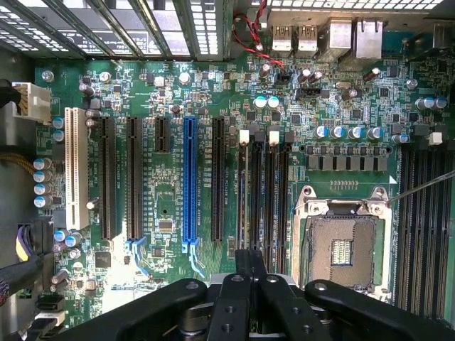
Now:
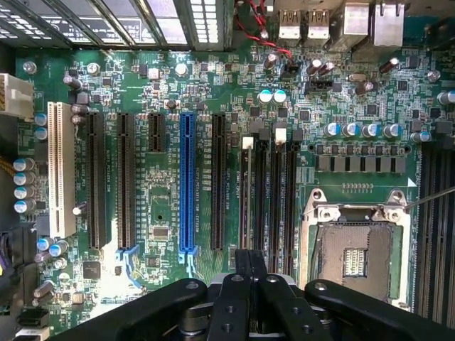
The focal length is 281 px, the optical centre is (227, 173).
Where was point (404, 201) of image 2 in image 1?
[386, 196]
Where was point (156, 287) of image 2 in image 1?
[162, 275]
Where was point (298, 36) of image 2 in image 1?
[289, 48]
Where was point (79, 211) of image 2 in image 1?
[92, 205]
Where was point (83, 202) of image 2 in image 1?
[95, 198]
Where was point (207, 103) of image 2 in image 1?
[207, 108]
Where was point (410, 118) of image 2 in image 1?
[391, 121]
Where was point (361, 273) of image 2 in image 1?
[347, 262]
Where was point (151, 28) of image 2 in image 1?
[157, 40]
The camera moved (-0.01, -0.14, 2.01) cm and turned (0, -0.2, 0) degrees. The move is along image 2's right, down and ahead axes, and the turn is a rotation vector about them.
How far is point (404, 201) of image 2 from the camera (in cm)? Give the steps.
Match in image 1: (386, 196)
Lens distortion: small
Without the rotation = (386, 196) rotated by (0, 0.2, 0) degrees = (387, 196)
Parallax in x = 387 - 404 = -17 px
Pixels from centre = 387 - 227 = 160 px
Depth = (focal length × move right - pixels from centre × move ahead) / parallax = (281 × (-0.01) - 160 × 2.01) / (-17) = (-2.81 - 321.6) / (-17) = -324.41 / (-17) = 19.1 cm
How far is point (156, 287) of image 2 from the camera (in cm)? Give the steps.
Match in image 1: (162, 275)
Lens distortion: small
Without the rotation = (162, 275) rotated by (0, 0.2, 0) degrees = (163, 275)
Parallax in y = 275 - 287 = -12 px
Pixels from centre = 275 - 173 = 102 px
Depth = (focal length × move down - pixels from centre × move ahead) / parallax = (281 × (-0.14) - 102 × 2.01) / (-12) = (-39.34 - 205.02) / (-12) = -244.36 / (-12) = 20.4 cm
